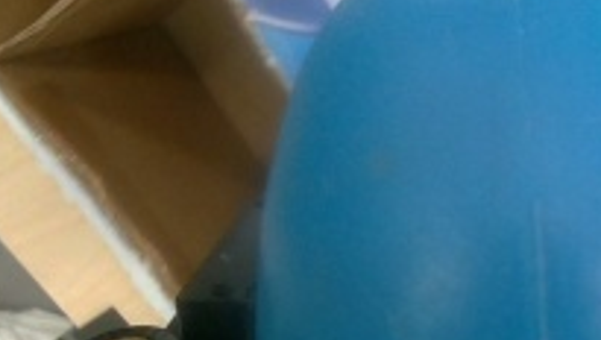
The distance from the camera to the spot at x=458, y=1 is 0.073 meters.
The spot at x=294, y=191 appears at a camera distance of 0.074 meters.
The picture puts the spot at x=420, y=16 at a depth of 0.074 meters.
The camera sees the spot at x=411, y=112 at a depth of 0.068 meters.
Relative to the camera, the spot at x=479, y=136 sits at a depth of 0.065 meters.
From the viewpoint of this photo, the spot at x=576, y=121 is 0.063 meters away.
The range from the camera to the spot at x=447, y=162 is 0.065 meters.
